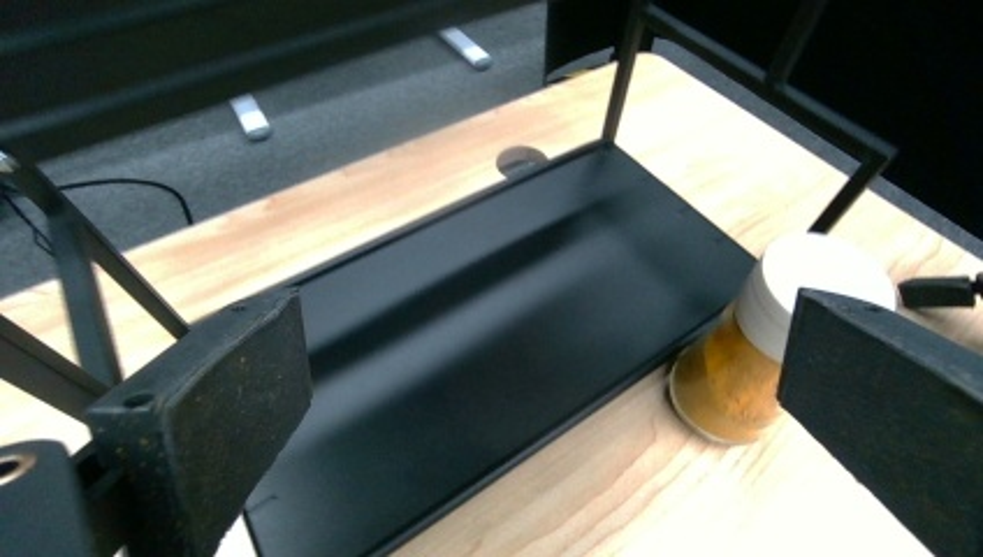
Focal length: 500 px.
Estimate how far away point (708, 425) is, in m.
0.293
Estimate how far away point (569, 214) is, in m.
0.405
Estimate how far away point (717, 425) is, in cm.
28.8
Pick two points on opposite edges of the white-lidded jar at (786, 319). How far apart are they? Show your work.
Physical size ≈ 13.4 cm
Opposite edges: (682, 418), (860, 249)
Size in the image = √((860 − 682)² + (418 − 249)²) = 245 px
